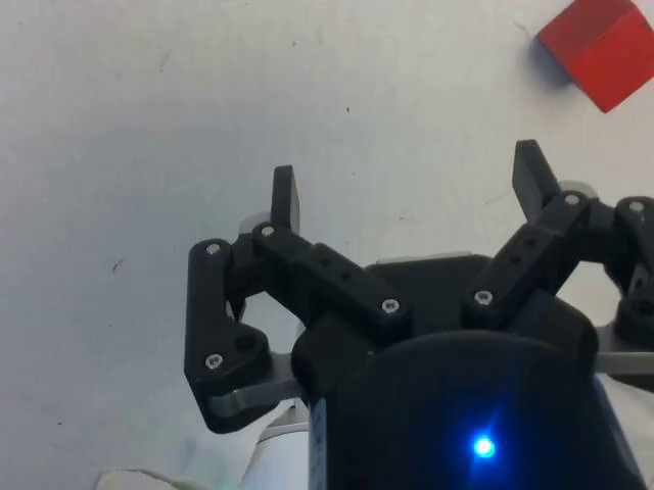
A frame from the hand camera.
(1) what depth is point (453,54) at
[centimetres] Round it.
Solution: 41 cm
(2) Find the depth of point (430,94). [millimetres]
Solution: 424 mm
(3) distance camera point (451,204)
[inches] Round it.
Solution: 19 in
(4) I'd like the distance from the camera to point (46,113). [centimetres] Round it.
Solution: 40 cm
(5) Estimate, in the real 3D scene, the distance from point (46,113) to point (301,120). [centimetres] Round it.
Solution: 16 cm
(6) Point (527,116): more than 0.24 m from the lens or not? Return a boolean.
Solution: True
